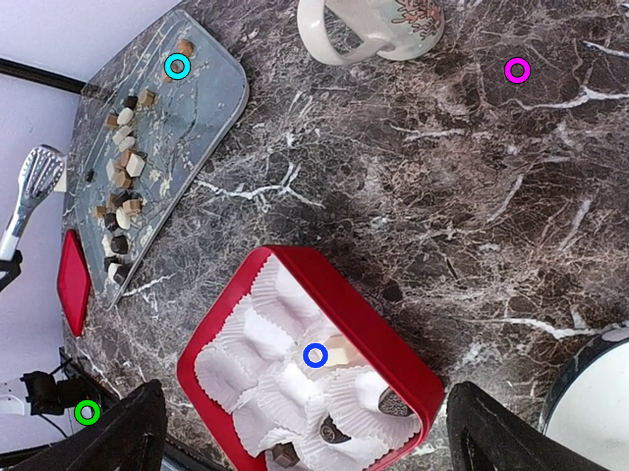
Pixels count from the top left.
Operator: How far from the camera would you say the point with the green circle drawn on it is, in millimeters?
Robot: 588 millimeters.
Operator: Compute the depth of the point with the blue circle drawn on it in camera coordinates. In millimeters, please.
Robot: 252 millimeters.
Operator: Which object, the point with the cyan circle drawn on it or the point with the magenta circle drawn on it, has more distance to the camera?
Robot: The point with the cyan circle drawn on it.
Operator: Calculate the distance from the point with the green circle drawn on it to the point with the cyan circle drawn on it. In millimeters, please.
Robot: 743 millimeters.
